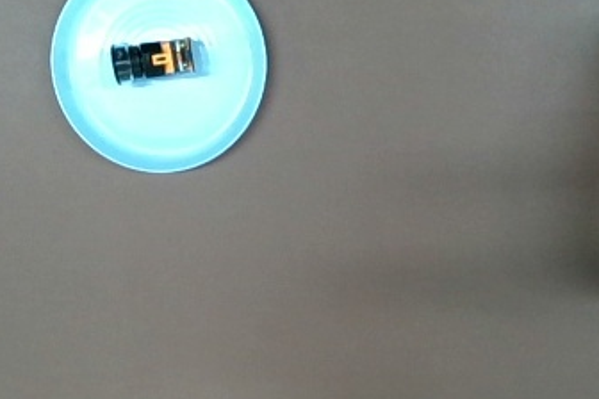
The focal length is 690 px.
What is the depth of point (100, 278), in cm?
63.9
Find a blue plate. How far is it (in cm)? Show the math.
Location: (164, 123)
Opposite edges: (52, 62), (266, 62)
Apparent size = 266 − 52 = 214 px
Actual size ≈ 18.3 cm
Distance from the camera = focal length × actual size / apparent size = 690 × 18.3 / 214 = 59.0 cm
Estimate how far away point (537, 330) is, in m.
0.633
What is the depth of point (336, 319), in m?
0.638
